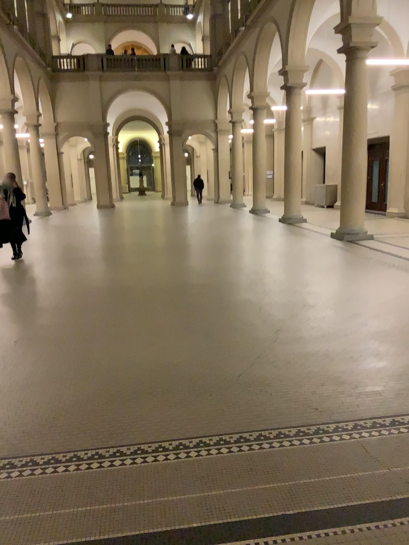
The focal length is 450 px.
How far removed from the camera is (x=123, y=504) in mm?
2219

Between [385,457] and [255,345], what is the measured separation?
5.98ft

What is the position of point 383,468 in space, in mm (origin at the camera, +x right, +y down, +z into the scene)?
(958, 1076, 2410)

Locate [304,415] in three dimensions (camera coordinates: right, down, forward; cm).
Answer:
(66, 98, 297)

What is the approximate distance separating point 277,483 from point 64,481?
112 centimetres

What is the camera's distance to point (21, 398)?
3.32m

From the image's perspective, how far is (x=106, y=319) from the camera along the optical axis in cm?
498

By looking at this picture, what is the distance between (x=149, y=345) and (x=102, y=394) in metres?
0.97

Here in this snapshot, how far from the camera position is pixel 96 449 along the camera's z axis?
2668mm

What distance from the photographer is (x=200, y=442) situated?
2.71 metres

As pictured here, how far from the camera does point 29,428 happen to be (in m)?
2.91

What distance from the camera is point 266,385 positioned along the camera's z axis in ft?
11.2

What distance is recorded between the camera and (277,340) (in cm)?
428

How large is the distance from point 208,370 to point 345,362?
3.72 feet

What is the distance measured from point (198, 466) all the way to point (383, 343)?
2354 mm

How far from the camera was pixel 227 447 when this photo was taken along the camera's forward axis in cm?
266

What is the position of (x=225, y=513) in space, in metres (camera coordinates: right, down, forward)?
(0.11, 1.17, 2.14)
